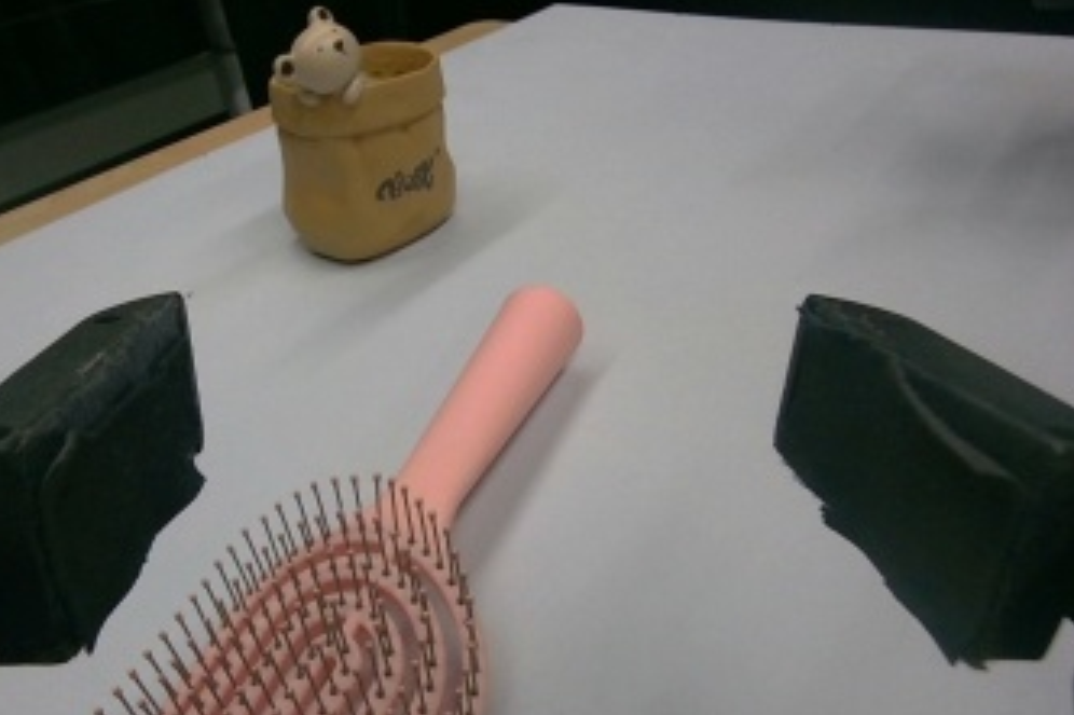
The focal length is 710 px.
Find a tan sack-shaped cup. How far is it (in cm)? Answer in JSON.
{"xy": [370, 189], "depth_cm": 30.4}
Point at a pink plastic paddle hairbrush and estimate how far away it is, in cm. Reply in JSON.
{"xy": [331, 658], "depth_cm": 15.7}
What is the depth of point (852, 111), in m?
0.406
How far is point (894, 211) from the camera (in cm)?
31.4
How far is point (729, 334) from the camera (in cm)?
25.9
